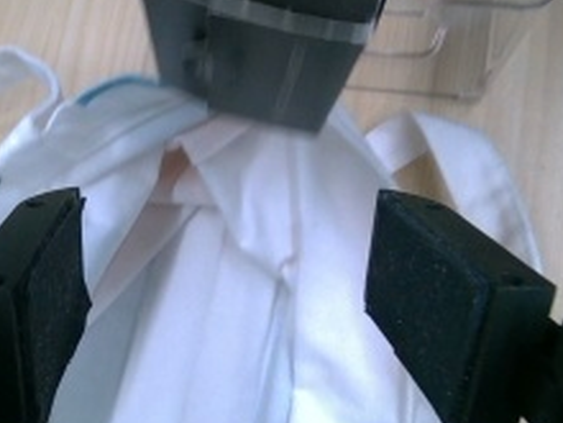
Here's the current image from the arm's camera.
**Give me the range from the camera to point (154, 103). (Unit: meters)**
0.226

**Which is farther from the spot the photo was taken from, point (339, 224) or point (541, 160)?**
point (541, 160)

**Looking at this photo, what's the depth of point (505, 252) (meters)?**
0.090

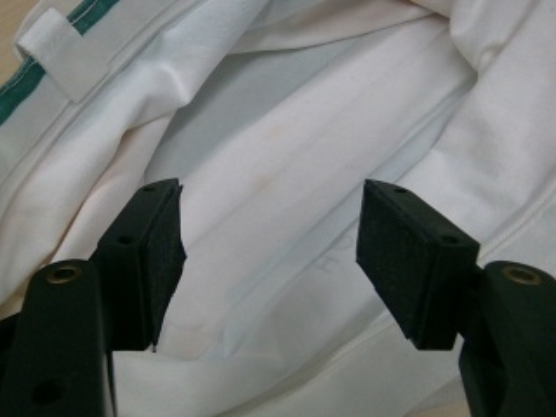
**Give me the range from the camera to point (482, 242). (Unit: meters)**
0.154

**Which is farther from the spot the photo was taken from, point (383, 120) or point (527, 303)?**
point (383, 120)

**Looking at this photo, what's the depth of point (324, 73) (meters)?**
0.227

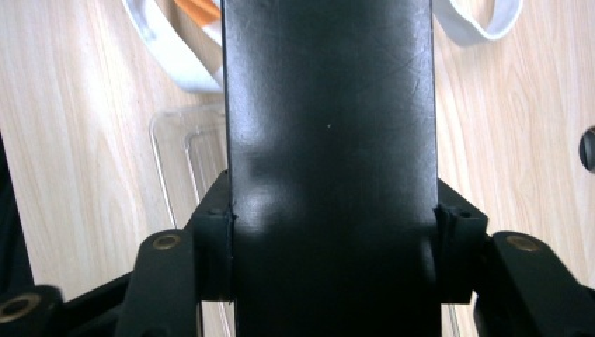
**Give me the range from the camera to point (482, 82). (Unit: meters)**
0.285

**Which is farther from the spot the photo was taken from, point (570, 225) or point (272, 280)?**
point (570, 225)

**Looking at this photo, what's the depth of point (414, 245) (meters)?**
0.075

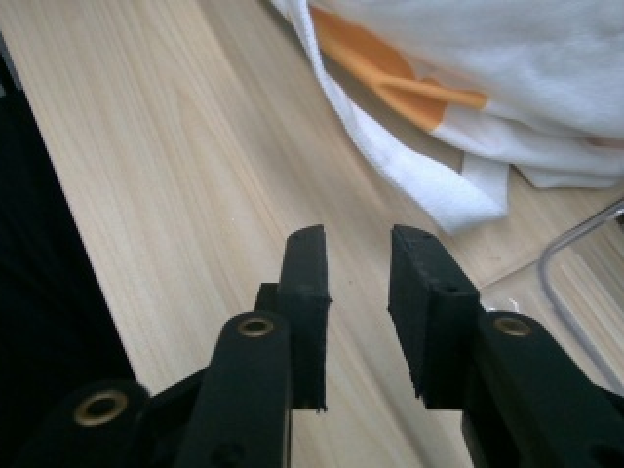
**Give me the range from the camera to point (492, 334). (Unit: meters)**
0.069

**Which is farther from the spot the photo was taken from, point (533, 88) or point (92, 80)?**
point (92, 80)

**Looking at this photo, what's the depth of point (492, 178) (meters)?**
0.201

